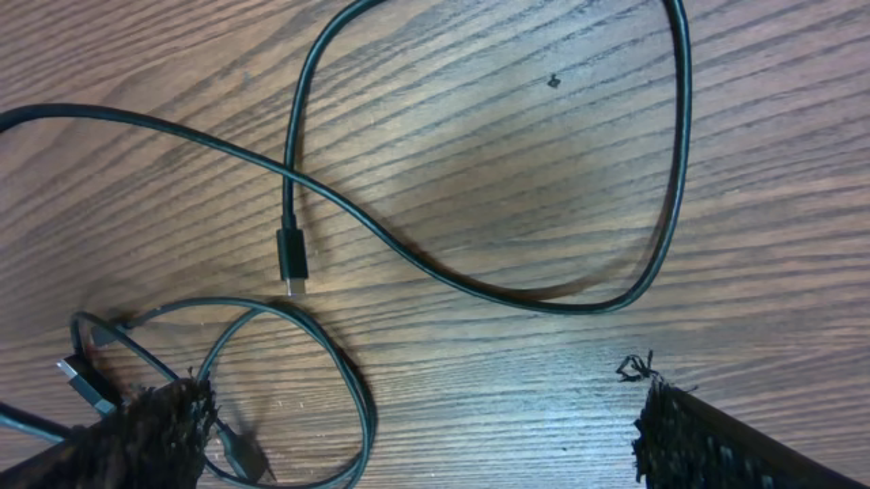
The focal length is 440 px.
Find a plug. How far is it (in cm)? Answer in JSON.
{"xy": [291, 238], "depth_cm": 20.3}
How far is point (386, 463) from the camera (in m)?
0.236
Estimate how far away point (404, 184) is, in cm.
19.9
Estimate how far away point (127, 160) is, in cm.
22.7
